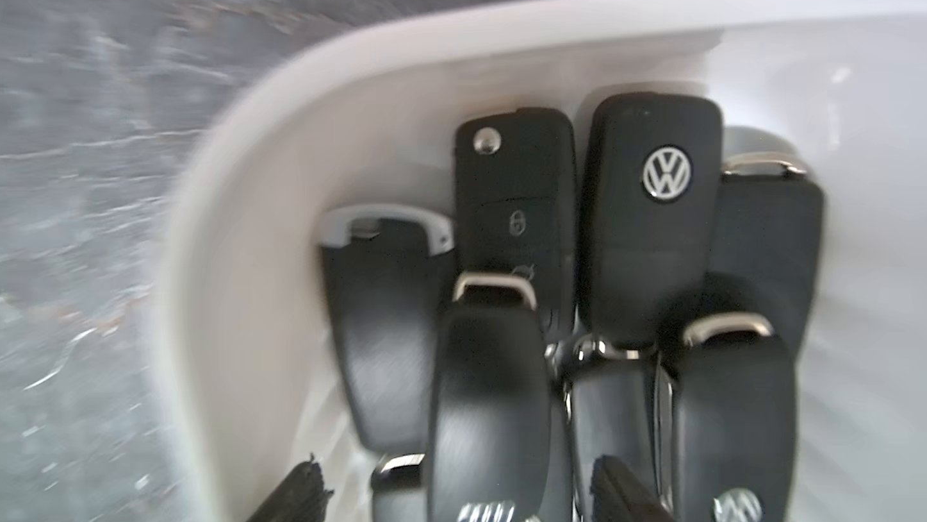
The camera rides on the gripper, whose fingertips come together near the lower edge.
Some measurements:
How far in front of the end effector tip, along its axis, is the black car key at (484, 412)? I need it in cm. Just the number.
1.7
